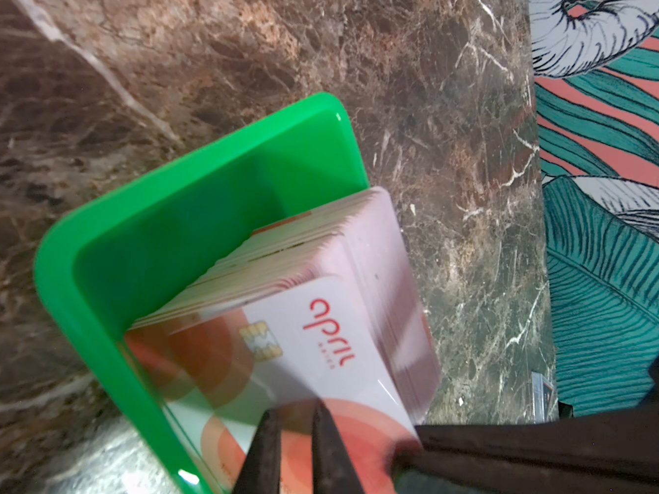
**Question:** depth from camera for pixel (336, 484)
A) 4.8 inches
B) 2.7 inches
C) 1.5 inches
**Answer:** B)

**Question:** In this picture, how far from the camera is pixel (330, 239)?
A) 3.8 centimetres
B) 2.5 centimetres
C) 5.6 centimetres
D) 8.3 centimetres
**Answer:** D)

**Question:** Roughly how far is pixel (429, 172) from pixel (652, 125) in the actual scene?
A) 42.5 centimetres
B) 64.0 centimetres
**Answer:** A)

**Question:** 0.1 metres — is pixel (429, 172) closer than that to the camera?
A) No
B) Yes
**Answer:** A)

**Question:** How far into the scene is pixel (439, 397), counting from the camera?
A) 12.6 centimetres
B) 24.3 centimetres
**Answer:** B)

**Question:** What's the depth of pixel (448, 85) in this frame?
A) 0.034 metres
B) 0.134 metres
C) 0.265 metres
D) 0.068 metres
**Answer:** C)

